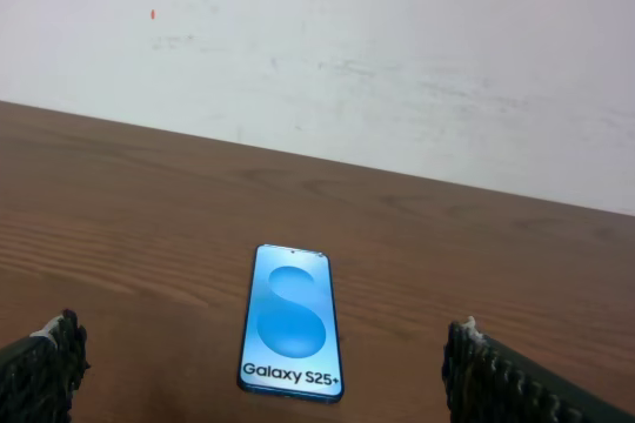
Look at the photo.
the phone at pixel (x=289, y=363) in-plane end effector correction ... 1.6 centimeters to the right, then 14.8 centimeters down
fingertip plane to the phone ... 12.9 centimeters
